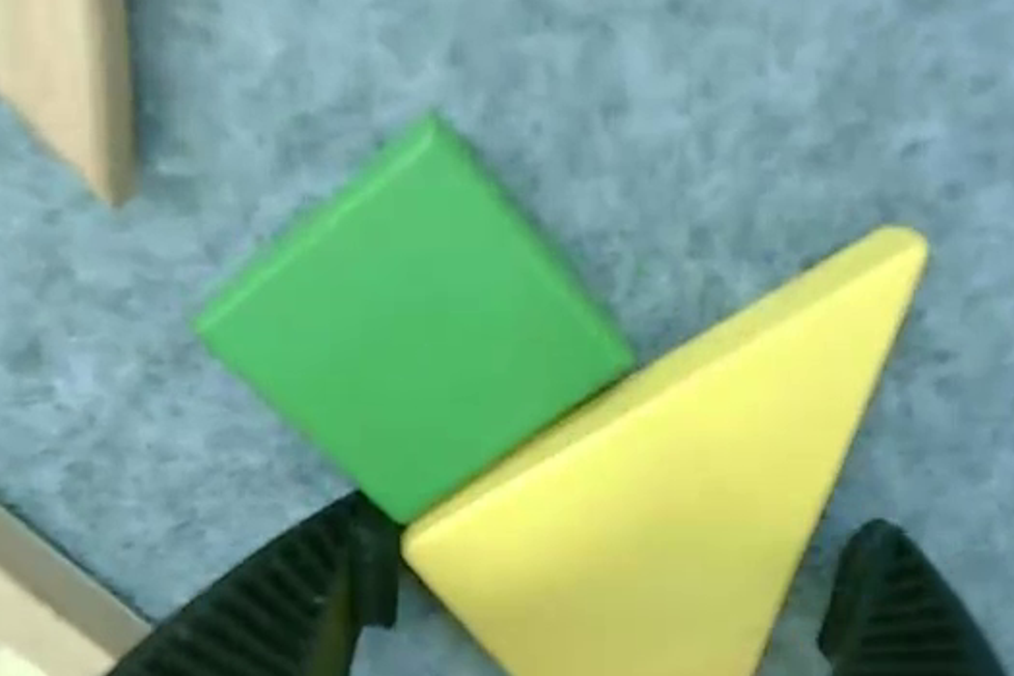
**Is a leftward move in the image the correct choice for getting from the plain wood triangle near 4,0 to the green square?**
no

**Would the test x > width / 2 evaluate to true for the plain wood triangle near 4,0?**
no

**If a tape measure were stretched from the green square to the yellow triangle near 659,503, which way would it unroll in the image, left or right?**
right

